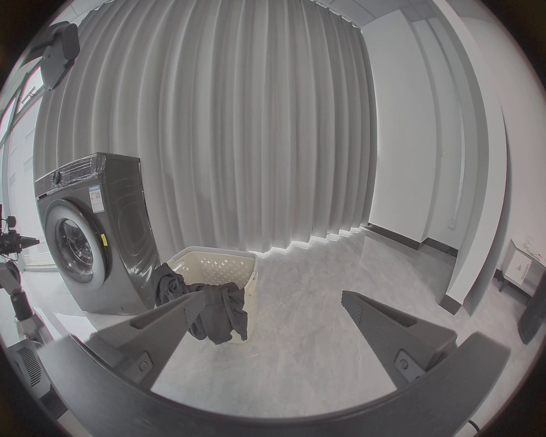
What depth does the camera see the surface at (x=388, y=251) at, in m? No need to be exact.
Around 1.21 meters.
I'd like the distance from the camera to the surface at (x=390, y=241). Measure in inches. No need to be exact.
I'd say 55 inches.
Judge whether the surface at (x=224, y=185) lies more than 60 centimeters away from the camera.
yes
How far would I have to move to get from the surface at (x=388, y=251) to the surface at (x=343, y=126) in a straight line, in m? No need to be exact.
Approximately 1.28 meters.
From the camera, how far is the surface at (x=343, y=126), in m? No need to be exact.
Maybe 1.18 meters.
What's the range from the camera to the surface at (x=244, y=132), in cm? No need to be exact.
Close to 92 centimeters.
